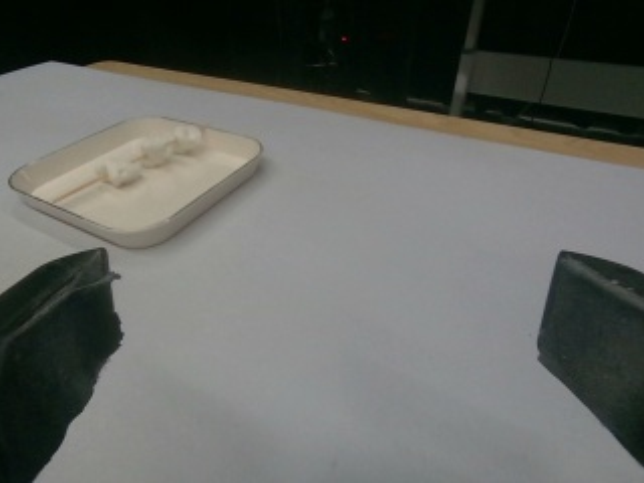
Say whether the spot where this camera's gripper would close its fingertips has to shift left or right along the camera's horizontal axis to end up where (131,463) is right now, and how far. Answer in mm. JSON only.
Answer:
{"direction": "left", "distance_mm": 70}

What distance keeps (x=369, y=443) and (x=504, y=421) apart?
56mm

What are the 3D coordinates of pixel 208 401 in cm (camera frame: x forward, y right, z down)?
(18.1, -4.8, 6.8)

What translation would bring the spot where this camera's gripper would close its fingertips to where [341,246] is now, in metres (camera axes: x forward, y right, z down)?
(0.158, 0.013, -0.003)

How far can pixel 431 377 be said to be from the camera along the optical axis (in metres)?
0.20

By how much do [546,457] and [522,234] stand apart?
0.15 metres

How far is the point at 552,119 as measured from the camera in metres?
1.72

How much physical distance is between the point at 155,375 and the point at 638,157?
43.0 cm

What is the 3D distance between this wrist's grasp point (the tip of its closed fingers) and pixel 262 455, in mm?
94

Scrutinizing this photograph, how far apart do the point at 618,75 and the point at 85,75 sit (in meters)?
1.54

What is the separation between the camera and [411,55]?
5.575 ft

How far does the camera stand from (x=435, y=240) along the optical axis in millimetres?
278

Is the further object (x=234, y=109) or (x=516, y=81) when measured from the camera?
(x=516, y=81)

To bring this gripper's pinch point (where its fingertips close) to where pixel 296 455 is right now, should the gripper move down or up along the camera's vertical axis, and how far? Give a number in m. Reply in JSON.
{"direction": "down", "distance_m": 0.075}

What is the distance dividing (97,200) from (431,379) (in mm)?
253

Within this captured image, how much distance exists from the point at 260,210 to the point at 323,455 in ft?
0.58

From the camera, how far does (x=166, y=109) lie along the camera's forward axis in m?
0.46

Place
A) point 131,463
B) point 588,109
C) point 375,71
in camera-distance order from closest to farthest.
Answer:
point 131,463 < point 588,109 < point 375,71

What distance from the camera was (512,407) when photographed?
0.19 m

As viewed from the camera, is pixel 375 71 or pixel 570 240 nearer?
pixel 570 240

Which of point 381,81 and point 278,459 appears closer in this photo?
point 278,459

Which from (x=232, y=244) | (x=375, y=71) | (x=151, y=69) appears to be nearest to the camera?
(x=232, y=244)

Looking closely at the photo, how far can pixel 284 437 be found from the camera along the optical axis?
17.1 cm

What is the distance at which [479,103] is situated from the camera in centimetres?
169.7

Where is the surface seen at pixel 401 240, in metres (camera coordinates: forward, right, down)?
(0.277, 0.048, -0.001)

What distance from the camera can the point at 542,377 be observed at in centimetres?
19.9

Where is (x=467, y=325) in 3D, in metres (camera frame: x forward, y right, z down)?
(0.222, 0.071, 0.041)
